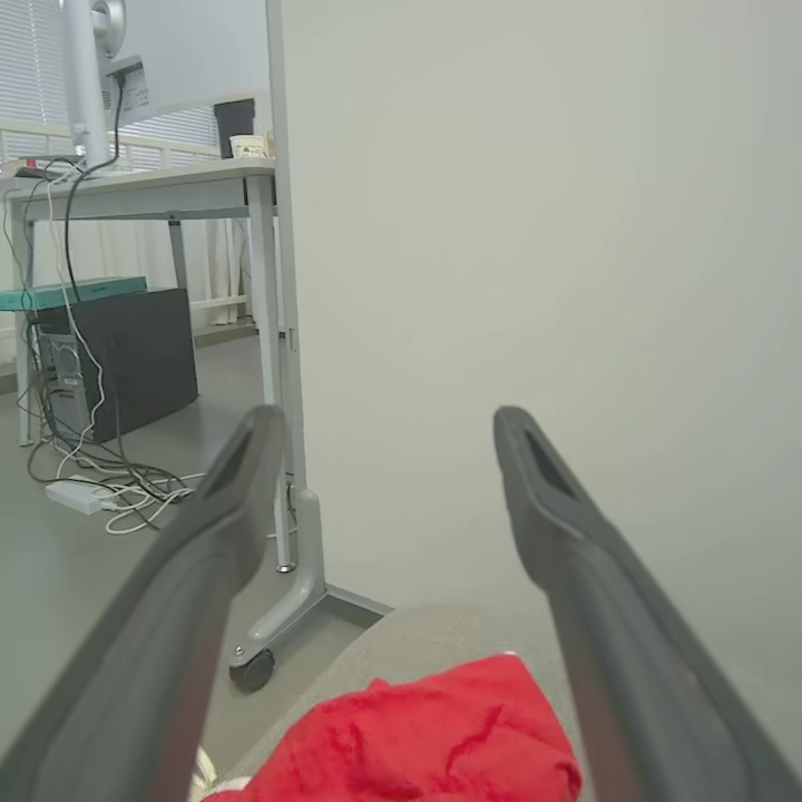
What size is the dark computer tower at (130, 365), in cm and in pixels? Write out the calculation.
Actual size ≈ 50.5 cm
Endpoints: (43, 378), (193, 357)
Size in pixels = sqrt((193 - 43)^2 + (378 - 357)^2) = 151 px
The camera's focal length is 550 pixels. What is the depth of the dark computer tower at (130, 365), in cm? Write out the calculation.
Depth = focal length * actual size / size in pixels = 550 * 50.5 / 151 = 183.9 cm
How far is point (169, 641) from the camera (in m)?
0.06
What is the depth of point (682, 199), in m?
0.55
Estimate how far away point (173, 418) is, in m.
2.02
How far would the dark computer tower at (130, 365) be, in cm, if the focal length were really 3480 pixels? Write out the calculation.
Depth = focal length * actual size / size in pixels = 3480 * 50.5 / 151 = 1163.8 cm
